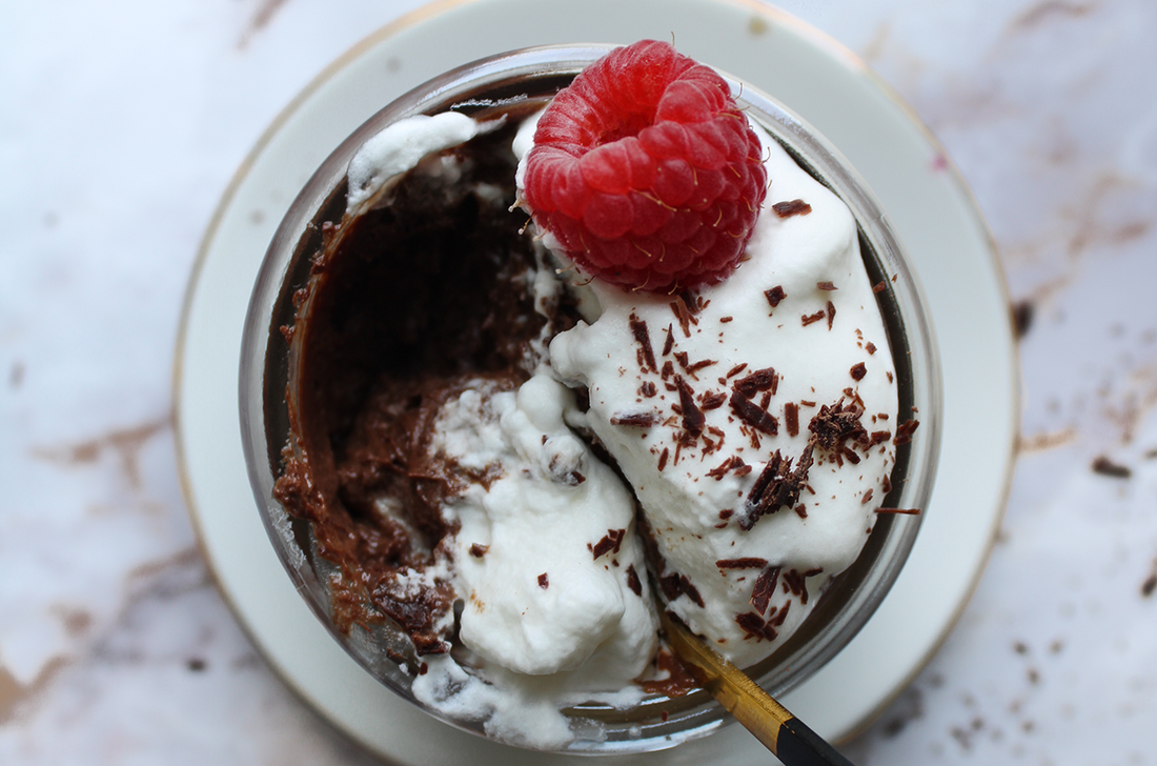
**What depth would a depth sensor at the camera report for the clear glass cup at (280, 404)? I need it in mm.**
Around 135 millimetres.

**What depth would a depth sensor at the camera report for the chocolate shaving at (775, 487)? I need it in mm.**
Around 120 millimetres.

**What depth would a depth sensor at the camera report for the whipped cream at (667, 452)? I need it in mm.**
Around 122 millimetres.

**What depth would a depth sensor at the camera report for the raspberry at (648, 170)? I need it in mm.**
Around 109 millimetres.

